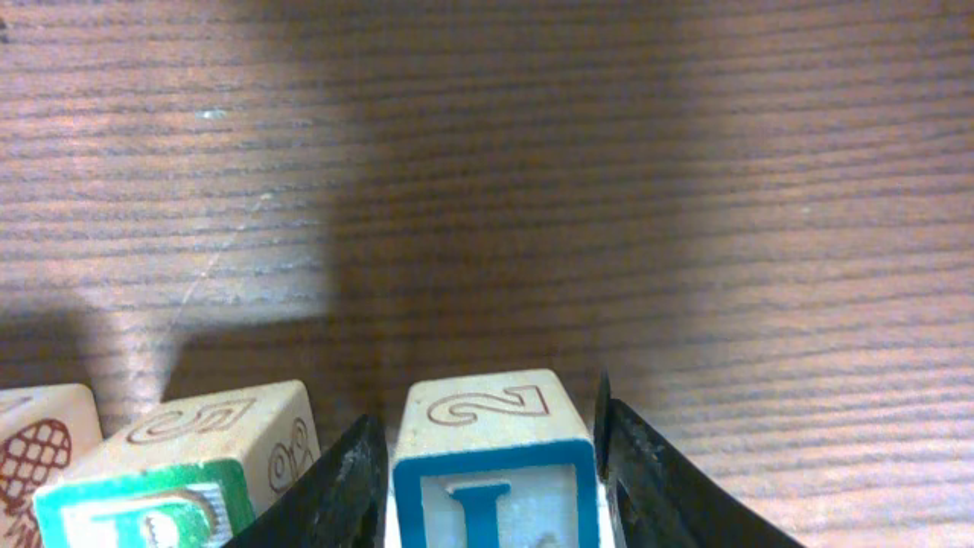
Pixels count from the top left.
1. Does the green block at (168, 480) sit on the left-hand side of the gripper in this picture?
Yes.
